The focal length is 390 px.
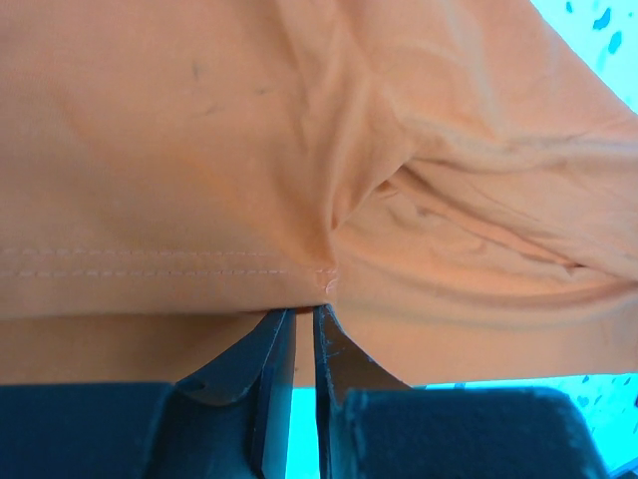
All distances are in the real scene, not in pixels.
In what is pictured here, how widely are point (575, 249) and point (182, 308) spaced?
254 mm

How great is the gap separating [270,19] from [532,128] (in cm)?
15.3

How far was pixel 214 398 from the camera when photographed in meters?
0.06

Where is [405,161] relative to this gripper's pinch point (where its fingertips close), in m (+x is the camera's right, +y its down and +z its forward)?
(0.039, -0.056, 0.003)

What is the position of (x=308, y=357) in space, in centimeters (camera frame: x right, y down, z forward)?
(-0.7, 4.8, 16.2)

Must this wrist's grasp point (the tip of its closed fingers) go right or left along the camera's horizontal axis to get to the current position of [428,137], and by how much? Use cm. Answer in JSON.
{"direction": "right", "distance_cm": 5.0}

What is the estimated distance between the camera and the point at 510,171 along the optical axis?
7.81 inches

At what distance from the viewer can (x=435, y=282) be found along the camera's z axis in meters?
0.20

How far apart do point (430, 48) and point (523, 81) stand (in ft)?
0.26

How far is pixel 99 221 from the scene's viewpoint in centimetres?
11.9

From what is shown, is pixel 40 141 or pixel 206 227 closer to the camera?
pixel 40 141

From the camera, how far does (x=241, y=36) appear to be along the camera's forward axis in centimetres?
12.5

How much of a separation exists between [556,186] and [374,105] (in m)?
0.15

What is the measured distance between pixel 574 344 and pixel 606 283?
0.06 m

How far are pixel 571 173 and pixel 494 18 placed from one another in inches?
4.59

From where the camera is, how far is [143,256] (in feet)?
0.41

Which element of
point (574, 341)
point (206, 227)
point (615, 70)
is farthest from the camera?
point (574, 341)

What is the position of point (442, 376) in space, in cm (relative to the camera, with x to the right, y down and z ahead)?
(7.1, 8.1, 23.4)

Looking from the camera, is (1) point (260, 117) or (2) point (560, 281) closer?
(1) point (260, 117)

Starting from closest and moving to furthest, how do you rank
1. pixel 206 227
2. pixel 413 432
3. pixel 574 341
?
pixel 413 432 < pixel 206 227 < pixel 574 341

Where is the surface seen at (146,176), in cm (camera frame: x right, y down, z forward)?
(-5.6, -2.1, 12.0)

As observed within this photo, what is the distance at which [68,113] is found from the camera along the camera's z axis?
0.353 ft

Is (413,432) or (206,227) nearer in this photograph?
(413,432)

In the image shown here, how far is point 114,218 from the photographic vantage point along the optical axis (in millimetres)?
120

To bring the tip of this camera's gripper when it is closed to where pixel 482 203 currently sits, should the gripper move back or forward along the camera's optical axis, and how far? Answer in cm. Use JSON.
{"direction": "forward", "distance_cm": 4.7}

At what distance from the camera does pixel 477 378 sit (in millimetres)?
252

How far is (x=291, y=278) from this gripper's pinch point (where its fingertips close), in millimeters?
13
